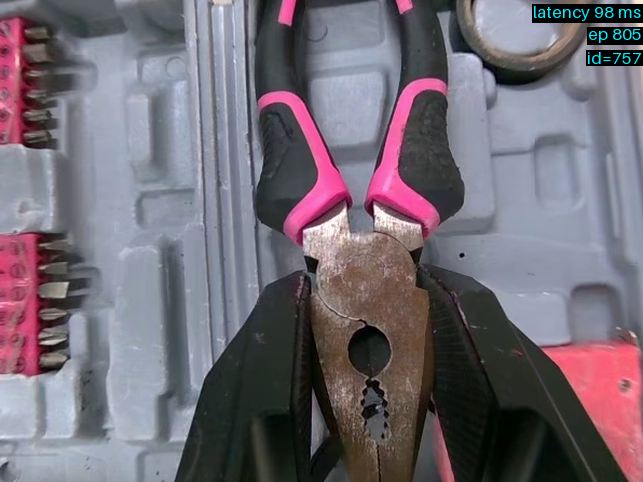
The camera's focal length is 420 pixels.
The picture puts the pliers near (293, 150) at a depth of 0.103 meters.
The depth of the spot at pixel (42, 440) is 0.138 meters.
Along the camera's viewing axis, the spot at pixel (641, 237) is 0.115 meters out.
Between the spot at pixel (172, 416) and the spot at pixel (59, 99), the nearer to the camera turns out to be the spot at pixel (172, 416).
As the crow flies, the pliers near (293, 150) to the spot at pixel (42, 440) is 0.127 meters.
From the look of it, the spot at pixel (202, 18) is 0.137 meters from the camera.
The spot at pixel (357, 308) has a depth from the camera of 0.085 meters.
